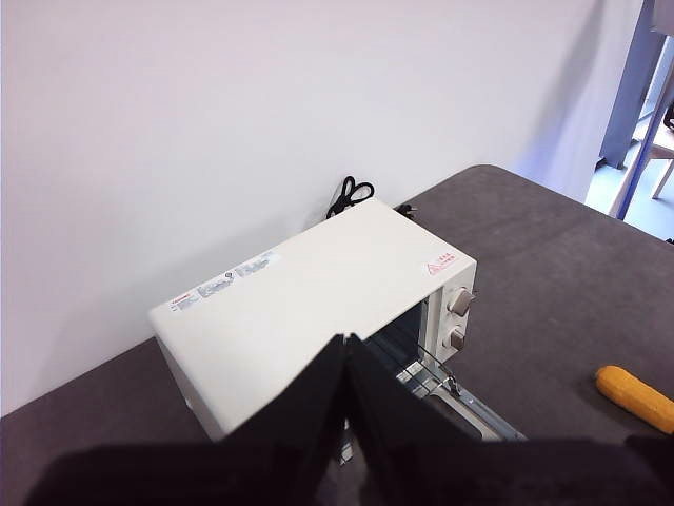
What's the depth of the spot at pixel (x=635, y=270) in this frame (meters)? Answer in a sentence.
The range from the camera to the spot at pixel (x=635, y=270) is 0.88 meters.
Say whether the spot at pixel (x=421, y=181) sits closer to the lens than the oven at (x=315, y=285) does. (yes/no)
No.
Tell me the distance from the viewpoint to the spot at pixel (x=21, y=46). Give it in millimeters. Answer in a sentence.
The camera is separated from the spot at pixel (x=21, y=46) by 519 millimeters.
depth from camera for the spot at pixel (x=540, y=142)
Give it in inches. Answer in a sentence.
The distance from the camera to the spot at pixel (x=540, y=142) is 54 inches.
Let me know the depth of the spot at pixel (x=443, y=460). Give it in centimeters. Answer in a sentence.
In camera coordinates, the spot at pixel (x=443, y=460) has a depth of 5 centimeters.
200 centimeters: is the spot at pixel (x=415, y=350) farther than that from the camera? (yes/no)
No.
